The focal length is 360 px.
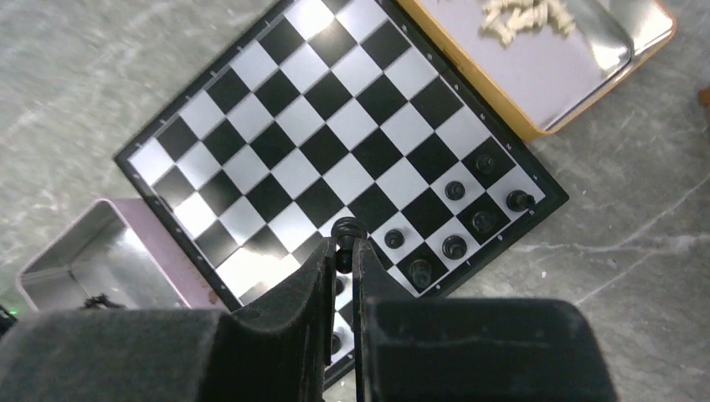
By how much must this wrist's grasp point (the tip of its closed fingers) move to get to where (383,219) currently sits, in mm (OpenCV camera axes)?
(23, -2, 151)

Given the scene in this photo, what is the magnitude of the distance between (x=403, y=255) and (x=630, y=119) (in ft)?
0.70

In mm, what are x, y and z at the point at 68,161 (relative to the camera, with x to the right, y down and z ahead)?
(-289, -38, 354)

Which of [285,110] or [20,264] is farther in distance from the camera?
[20,264]

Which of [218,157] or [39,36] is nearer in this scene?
[218,157]

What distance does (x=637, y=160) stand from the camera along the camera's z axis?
0.958 ft

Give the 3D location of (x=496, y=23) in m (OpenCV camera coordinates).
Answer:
(0.110, -0.143, 0.294)

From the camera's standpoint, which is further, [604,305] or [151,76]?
[151,76]

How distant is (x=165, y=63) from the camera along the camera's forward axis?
1.114 ft

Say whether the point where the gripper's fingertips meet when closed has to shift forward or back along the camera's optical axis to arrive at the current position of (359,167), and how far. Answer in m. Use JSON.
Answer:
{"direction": "forward", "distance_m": 0.153}

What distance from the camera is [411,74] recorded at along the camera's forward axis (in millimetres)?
296

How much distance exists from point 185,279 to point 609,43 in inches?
15.66

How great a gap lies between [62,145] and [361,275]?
1.311ft

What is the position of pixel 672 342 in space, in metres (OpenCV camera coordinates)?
(0.252, 0.116, 0.291)

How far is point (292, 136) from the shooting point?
309 mm

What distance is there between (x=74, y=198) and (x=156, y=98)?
5.17 inches

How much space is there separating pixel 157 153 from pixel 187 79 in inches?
2.92

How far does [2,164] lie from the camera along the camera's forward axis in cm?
36.4

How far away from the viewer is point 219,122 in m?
0.32

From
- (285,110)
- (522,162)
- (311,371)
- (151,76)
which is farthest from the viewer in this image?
(151,76)

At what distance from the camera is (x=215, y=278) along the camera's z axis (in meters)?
0.32

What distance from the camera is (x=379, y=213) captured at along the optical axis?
0.987 feet

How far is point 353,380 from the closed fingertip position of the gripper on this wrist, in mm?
91

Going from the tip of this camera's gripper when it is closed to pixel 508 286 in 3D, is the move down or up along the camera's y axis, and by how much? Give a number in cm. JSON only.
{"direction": "down", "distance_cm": 5.4}

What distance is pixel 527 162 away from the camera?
28.7 cm

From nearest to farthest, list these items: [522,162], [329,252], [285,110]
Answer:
[329,252] → [522,162] → [285,110]

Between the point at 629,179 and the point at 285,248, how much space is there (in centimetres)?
29.0
